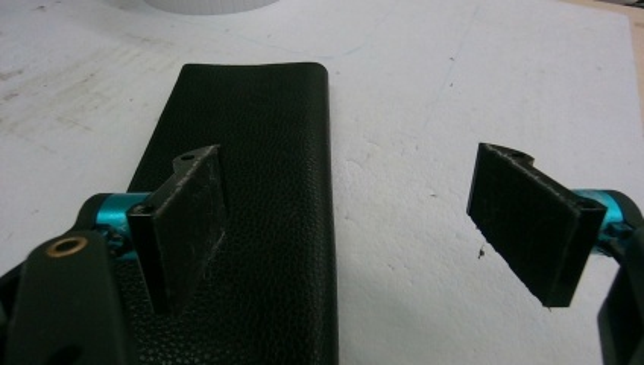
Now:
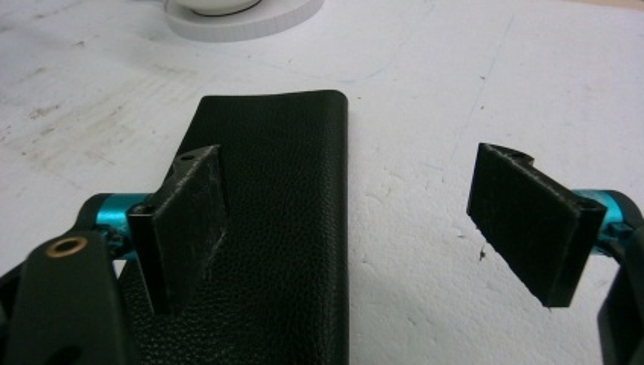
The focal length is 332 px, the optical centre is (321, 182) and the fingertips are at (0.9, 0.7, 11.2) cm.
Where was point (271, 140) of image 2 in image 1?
[256, 107]
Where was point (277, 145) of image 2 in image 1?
[262, 111]
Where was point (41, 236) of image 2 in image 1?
[13, 200]
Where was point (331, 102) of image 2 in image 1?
[313, 74]
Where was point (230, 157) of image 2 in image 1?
[215, 122]
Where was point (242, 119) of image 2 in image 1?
[225, 87]
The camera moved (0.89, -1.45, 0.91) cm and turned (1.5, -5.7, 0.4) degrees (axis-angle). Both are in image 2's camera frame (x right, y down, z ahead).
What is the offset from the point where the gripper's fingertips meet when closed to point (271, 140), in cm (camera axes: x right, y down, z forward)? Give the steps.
Match in image 1: (256, 107)
Lens distortion: small
Without the rotation = (256, 107) rotated by (-1.5, 5.7, -0.4) degrees = (290, 117)
Disparity in y = 117 - 140 = -23 px
Pixels from centre = 117 - 182 = -65 px
Depth = (focal length · move down - pixels from centre · move ahead) / disparity = (332 · (-1.45) - (-65) · 0.91) / (-23) = (-481.4 - (-59.15)) / (-23) = -422.25 / (-23) = 18.4 cm
Right of the camera = (x - centre x) · depth / focal length = (271 - 321) · 18.4 / 332 = -2.8 cm
Down from the camera = (y - centre y) · depth / focal length = (140 - 182) · 18.4 / 332 = -2.3 cm
From the fingertips = (right, down, depth) - fingertips = (-2.8, -2.3, 18.4) - (0.9, 0.7, 11.2) = (-3.7, -3.0, 7.2) cm
Between the fingers? no
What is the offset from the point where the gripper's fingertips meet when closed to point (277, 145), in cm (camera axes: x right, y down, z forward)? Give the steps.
Match in image 1: (262, 111)
Lens distortion: small
Without the rotation = (262, 111) rotated by (-1.5, 5.7, -0.4) degrees = (295, 121)
Disparity in y = 121 - 145 = -24 px
Pixels from centre = 121 - 182 = -61 px
Depth = (focal length · move down - pixels from centre · move ahead) / disparity = (332 · (-1.45) - (-61) · 0.91) / (-24) = (-481.4 - (-55.51)) / (-24) = -425.89 / (-24) = 17.7 cm
Right of the camera = (x - centre x) · depth / focal length = (277 - 321) · 17.7 / 332 = -2.3 cm
Down from the camera = (y - centre y) · depth / focal length = (145 - 182) · 17.7 / 332 = -2.0 cm
From the fingertips = (right, down, depth) - fingertips = (-2.3, -2.0, 17.7) - (0.9, 0.7, 11.2) = (-3.2, -2.7, 6.5) cm
Between the fingers? no
